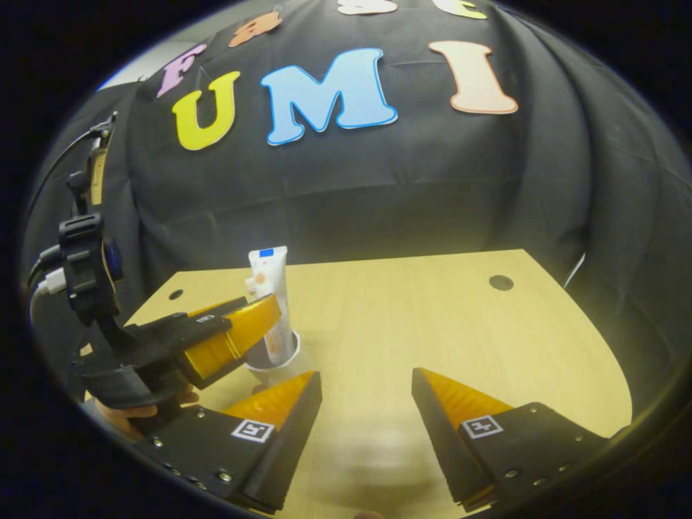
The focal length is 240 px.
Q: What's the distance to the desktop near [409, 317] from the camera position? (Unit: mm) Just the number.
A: 370
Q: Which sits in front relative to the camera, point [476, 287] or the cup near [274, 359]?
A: cup near [274, 359]
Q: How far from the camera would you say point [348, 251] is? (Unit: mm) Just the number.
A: 650
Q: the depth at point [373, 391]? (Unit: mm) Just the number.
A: 255
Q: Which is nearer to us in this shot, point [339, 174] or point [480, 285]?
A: point [480, 285]
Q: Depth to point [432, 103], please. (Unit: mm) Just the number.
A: 397
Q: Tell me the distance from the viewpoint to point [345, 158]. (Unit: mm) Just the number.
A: 528
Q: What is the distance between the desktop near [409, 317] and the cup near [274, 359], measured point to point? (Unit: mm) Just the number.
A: 234
